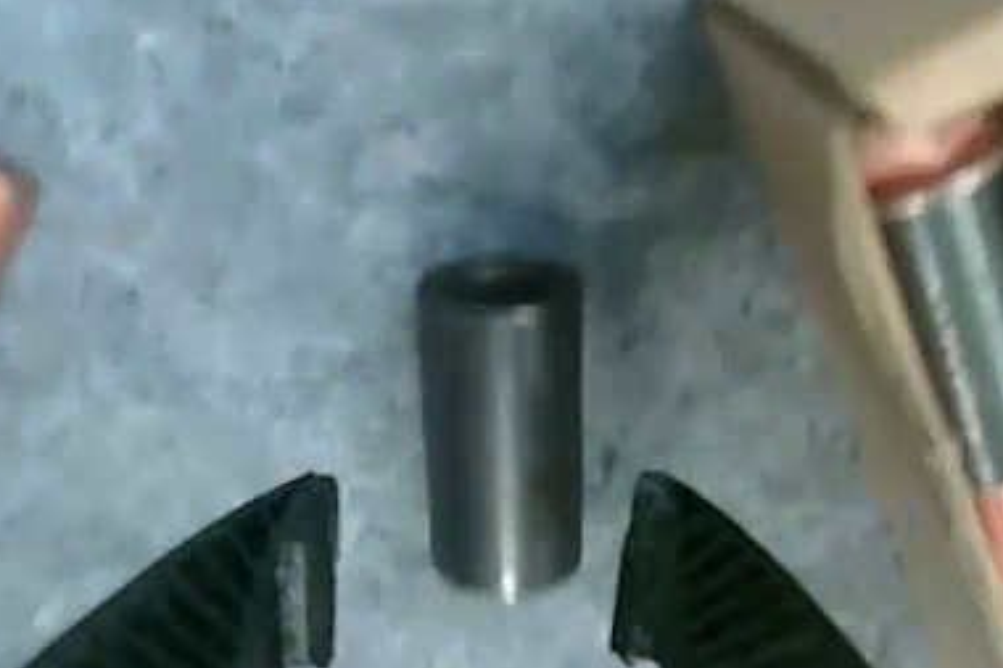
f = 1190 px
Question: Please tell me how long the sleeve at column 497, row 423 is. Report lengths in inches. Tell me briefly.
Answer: Physically, the sleeve at column 497, row 423 is about 1.5 in in length.

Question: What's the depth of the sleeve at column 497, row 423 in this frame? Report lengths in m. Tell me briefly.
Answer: The camera is separated from the sleeve at column 497, row 423 by 0.124 m.

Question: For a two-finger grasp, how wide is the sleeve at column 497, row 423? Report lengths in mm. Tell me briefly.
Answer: The span of the sleeve at column 497, row 423 from edge to edge is 17 mm.

